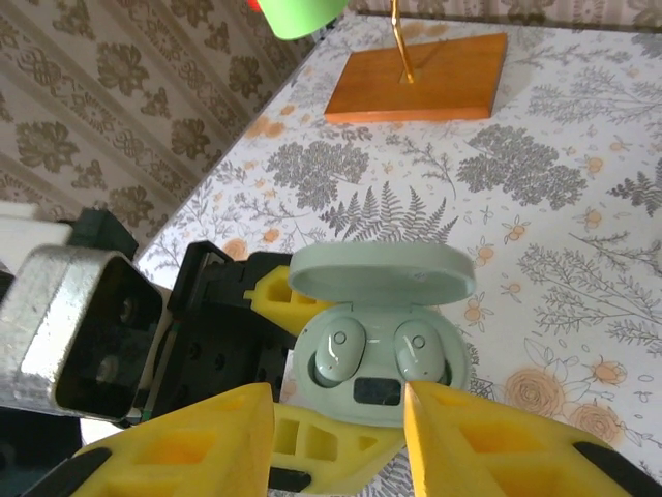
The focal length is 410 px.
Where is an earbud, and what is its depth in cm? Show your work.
Location: (341, 347)
Endpoints: (328, 386), (351, 318)
Size in the image = sqrt((351 - 328)^2 + (386 - 318)^2) = 72 px
True size ≈ 2.4 cm
Depth = focal length * true size / size in the image = 410 * 2.4 / 72 = 13.7 cm
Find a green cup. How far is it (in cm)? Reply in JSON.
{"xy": [293, 20], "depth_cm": 34.3}
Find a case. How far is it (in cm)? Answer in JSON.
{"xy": [383, 285], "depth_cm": 12.7}
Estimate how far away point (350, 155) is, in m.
0.51
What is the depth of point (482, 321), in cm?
34.7
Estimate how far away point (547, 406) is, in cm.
29.9
